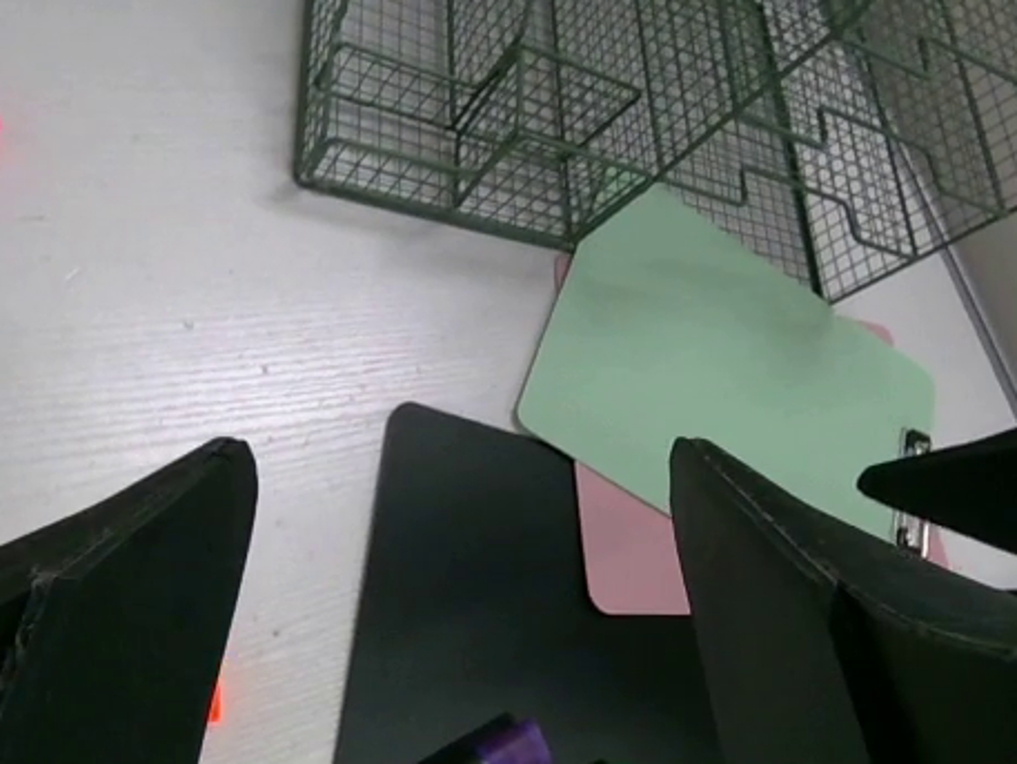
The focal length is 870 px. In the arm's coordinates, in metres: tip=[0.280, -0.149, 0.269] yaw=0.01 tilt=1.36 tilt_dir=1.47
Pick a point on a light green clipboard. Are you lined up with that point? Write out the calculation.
Light green clipboard: pixel (711, 359)
Going straight down, the gripper lands at: (186, 643)
Error right in the image ≈ 0.300 m
Error up in the image ≈ 0.192 m
Image right, in the arm's axes = (cos(yaw), sin(yaw)) = (cos(0.01), sin(0.01)) = (1.000, 0.010)
Image up, in the arm's axes = (-sin(yaw), cos(yaw)) = (-0.010, 1.000)
Move = error right · image right + error up · image up = 0.300 · (1.000, 0.010) + 0.192 · (-0.010, 1.000) = (0.298, 0.195) m
Goal = tip + move = (0.280, -0.149) + (0.298, 0.195) = (0.578, 0.046) m
Distance to move = √(0.298² + 0.195²) = 0.356 m
Lined up (within 0.02 m)? 0.356 ≥ 0.02, so no
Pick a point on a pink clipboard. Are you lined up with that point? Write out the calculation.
Pink clipboard: pixel (633, 549)
Going straight down, the gripper lands at: (186, 643)
Error right in the image ≈ 0.230 m
Error up in the image ≈ 0.064 m
Image right, in the arm's axes = (cos(yaw), sin(yaw)) = (cos(0.01), sin(0.01)) = (1.000, 0.010)
Image up, in the arm's axes = (-sin(yaw), cos(yaw)) = (-0.010, 1.000)
Move = error right · image right + error up · image up = 0.230 · (1.000, 0.010) + 0.064 · (-0.010, 1.000) = (0.229, 0.066) m
Goal = tip + move = (0.280, -0.149) + (0.229, 0.066) = (0.509, -0.083) m
Distance to move = √(0.229² + 0.066²) = 0.238 m
Lined up (within 0.02 m)? 0.238 ≥ 0.02, so no
